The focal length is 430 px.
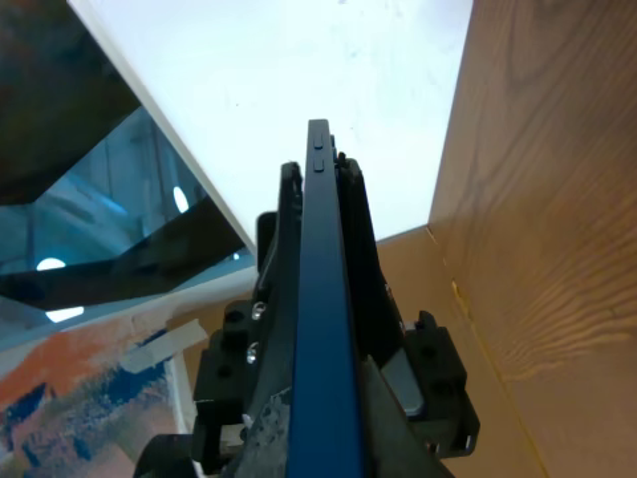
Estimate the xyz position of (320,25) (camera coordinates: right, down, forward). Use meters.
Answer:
(0.002, -0.211, 0.423)

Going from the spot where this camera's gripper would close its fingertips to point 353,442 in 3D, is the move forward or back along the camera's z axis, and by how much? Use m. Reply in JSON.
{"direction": "back", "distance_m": 0.031}

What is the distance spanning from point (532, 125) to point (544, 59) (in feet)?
0.23

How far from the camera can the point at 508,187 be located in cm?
51.5

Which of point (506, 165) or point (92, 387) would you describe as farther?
point (92, 387)

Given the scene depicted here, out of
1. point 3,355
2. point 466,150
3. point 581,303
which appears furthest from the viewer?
point 3,355

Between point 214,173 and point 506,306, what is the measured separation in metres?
0.47

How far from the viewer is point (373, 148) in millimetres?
628

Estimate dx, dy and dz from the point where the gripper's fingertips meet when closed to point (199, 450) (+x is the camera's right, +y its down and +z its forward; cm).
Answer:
(-4.0, 3.7, 5.0)

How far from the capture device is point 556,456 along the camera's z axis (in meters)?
0.63

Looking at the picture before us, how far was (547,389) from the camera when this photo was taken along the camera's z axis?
0.59 m

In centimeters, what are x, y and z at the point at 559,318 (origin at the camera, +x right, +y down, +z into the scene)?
(27.8, 9.1, 49.5)

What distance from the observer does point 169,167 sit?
0.63m

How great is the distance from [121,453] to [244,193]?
0.56 metres

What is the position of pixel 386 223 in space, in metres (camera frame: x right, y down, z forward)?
(0.138, -0.031, 0.873)

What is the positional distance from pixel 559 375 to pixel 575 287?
0.16 metres

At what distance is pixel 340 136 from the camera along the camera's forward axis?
0.58 metres

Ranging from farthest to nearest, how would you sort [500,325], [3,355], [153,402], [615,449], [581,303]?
1. [3,355]
2. [153,402]
3. [500,325]
4. [615,449]
5. [581,303]

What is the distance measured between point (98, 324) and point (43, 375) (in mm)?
142

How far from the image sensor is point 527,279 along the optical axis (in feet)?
1.78

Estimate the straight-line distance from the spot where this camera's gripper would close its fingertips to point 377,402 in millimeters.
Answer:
22

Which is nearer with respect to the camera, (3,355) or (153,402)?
(153,402)

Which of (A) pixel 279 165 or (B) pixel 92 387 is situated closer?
(A) pixel 279 165

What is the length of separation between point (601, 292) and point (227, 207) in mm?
499

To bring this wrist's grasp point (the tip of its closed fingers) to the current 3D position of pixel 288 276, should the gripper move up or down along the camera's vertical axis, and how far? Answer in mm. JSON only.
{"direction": "up", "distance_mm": 24}

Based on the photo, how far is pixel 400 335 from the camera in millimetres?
127

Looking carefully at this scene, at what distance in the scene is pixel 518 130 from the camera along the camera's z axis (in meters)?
0.45
